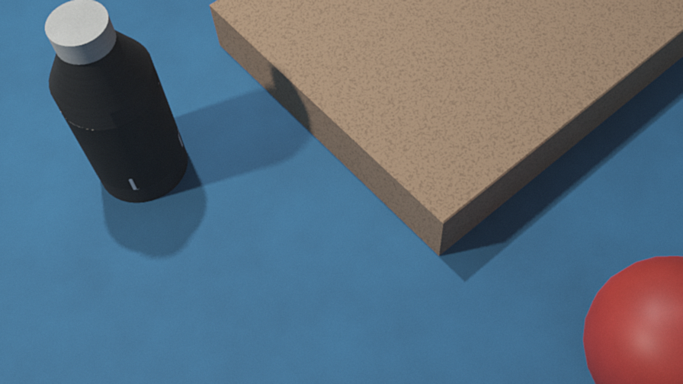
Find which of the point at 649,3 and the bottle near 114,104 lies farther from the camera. point at 649,3
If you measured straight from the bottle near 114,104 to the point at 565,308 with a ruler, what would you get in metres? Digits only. 0.255
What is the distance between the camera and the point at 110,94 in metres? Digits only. 0.391
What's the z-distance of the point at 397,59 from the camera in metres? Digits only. 0.466
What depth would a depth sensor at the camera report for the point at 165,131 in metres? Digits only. 0.437
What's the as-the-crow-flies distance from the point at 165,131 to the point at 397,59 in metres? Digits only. 0.140
